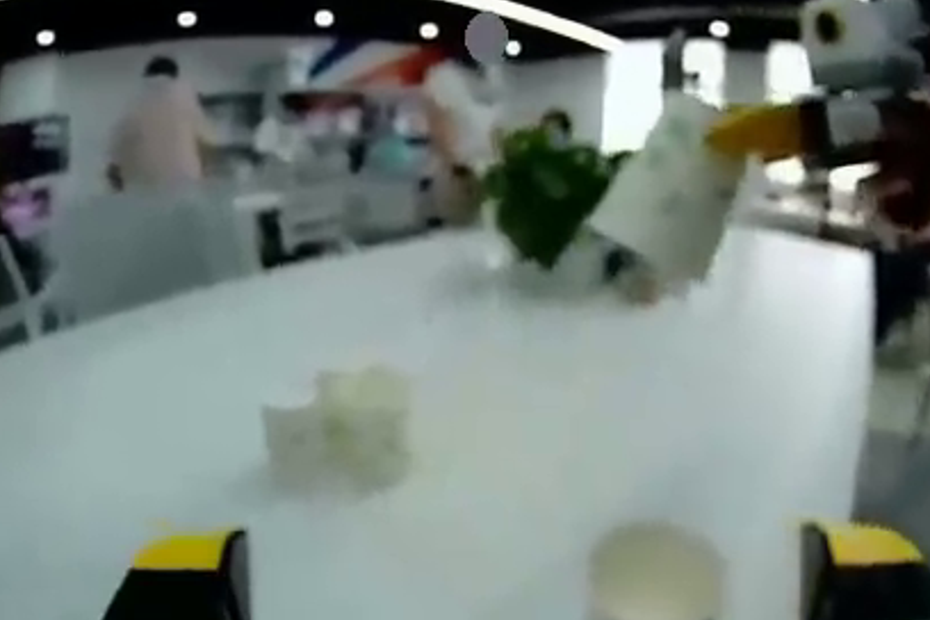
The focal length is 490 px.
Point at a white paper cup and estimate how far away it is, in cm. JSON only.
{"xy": [675, 204], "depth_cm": 20.8}
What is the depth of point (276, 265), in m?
2.606
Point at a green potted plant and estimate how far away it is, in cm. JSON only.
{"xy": [550, 199], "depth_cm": 78.3}
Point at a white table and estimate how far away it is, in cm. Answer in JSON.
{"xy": [486, 336], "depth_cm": 71.3}
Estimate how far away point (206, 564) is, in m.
0.078
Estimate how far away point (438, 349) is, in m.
0.662
